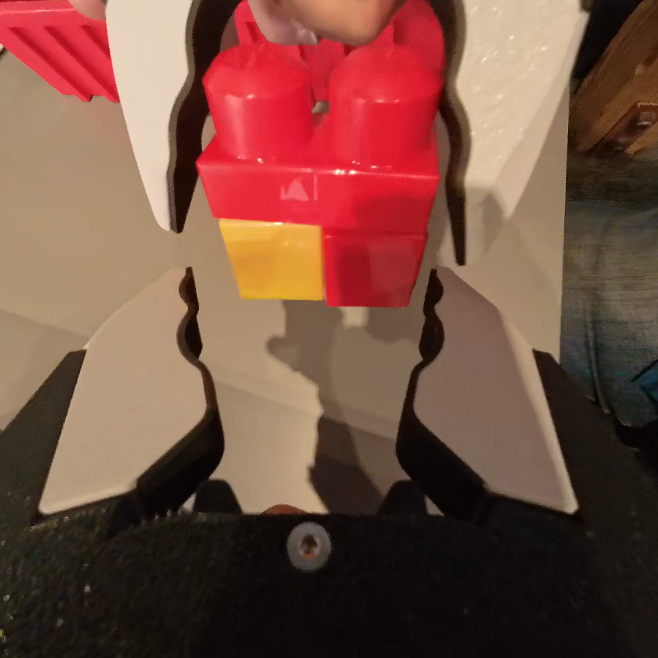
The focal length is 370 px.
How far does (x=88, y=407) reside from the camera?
0.236 ft

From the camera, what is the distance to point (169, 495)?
0.07m

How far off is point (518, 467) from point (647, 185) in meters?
1.33

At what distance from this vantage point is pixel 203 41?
83 millimetres

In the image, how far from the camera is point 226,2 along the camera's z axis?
0.08m

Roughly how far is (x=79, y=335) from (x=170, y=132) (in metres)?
0.27

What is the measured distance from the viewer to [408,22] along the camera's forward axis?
22.4cm

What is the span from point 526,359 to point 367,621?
64mm

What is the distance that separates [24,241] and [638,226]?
2.001ft

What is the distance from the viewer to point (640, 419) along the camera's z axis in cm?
43.3

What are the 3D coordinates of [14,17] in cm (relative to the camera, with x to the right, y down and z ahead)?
(-21.8, -21.6, 22.3)

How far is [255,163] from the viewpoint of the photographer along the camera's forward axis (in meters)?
0.08

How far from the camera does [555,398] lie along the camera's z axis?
0.08 m

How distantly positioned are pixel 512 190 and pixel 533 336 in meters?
0.20

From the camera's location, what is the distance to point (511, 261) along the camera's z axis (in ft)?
0.85

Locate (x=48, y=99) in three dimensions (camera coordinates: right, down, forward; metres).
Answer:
(-0.280, -0.230, 0.331)

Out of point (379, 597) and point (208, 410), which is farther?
point (208, 410)

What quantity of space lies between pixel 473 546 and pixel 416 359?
0.699ft

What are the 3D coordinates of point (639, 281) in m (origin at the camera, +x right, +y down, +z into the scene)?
(0.313, -0.052, 0.379)
